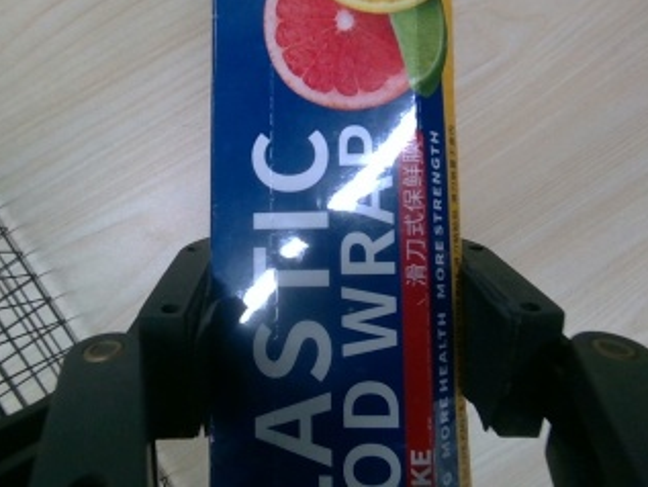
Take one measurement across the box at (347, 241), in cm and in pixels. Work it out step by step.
Actual span ≈ 4.1 cm
Edge pixels: (211, 241), (456, 241)
Span in pixels = 456 - 211 = 245 px
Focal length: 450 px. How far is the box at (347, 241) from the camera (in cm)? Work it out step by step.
Depth = focal length × actual span / span in pixels = 450 × 4.1 / 245 = 7.5 cm
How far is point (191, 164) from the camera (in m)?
0.22
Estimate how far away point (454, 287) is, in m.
0.07
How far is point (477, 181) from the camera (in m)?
0.23
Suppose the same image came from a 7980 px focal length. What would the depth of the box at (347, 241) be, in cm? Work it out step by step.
Depth = focal length × actual span / span in pixels = 7980 × 4.1 / 245 = 133.5 cm
